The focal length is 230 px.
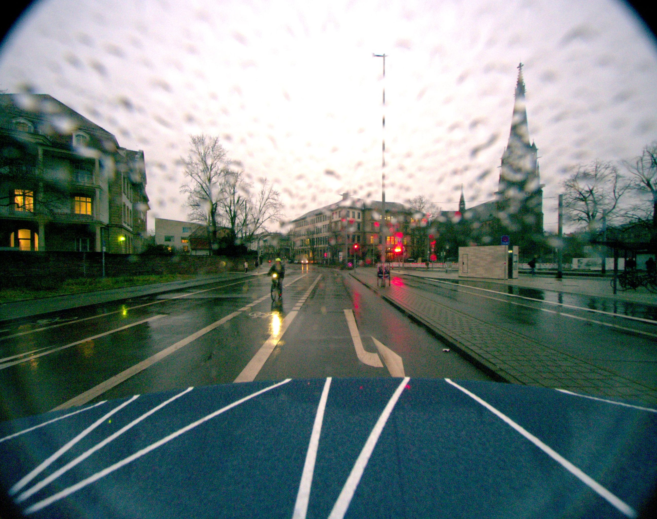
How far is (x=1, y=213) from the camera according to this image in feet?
84.7

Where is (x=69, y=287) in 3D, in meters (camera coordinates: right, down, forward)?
(-14.44, 1.42, 12.80)

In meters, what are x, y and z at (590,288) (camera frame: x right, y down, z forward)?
(15.84, 1.58, 14.03)

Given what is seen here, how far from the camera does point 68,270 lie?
20014 mm

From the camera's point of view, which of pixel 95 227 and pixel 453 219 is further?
pixel 453 219

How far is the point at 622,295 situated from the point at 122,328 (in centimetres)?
2059

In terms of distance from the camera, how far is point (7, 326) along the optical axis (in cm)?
637

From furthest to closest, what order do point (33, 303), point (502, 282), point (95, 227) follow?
point (95, 227) > point (502, 282) > point (33, 303)

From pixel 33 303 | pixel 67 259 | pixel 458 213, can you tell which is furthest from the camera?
pixel 458 213

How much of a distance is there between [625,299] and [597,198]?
48.4m

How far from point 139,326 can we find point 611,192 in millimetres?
69901

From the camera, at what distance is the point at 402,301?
27.4 ft

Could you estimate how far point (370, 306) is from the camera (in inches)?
327

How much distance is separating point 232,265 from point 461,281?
28.8 meters

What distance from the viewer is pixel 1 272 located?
17898 mm

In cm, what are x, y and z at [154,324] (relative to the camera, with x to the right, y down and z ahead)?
(-493, 176, 647)

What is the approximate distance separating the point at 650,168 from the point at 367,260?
5541cm

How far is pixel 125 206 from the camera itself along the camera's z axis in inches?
1364

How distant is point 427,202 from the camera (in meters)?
66.6

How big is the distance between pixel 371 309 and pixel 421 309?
1588mm

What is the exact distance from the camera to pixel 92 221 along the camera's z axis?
1089 inches

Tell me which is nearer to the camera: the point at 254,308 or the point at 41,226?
the point at 254,308

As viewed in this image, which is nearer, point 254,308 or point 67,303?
point 254,308
